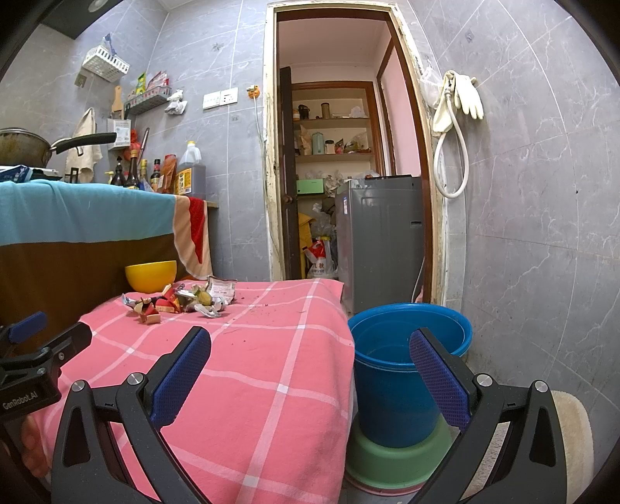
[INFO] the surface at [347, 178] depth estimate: 217.2 centimetres
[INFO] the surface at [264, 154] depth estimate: 90.7 centimetres
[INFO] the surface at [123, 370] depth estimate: 19.2 centimetres
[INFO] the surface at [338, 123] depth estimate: 207.9 centimetres
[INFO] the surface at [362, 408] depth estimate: 41.1 centimetres
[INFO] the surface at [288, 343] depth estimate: 26.2 centimetres
